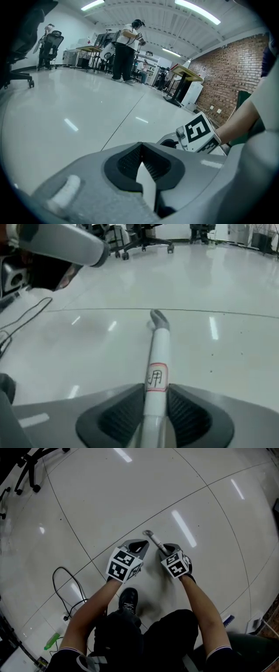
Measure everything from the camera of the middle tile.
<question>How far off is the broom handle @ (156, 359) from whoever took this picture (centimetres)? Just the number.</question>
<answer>13</answer>
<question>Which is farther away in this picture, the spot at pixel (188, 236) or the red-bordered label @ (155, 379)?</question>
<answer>spot at pixel (188, 236)</answer>
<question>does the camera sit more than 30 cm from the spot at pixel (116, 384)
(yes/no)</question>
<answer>No.</answer>
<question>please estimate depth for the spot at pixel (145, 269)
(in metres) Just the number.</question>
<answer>0.48</answer>
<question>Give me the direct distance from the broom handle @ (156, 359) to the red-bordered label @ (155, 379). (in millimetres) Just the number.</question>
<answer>24</answer>
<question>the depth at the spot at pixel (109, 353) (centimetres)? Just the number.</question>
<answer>17</answer>
